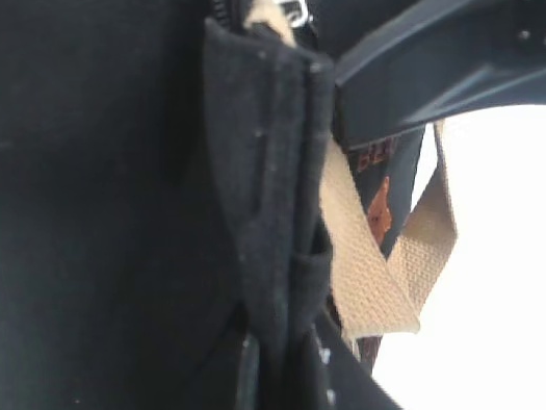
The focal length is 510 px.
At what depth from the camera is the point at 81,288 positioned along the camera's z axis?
14.1 cm

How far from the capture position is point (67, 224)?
0.136 meters

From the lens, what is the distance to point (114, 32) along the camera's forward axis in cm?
12.7

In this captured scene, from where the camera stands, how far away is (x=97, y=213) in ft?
0.448

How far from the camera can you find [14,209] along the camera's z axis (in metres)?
0.134

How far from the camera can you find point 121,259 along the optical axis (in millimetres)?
140
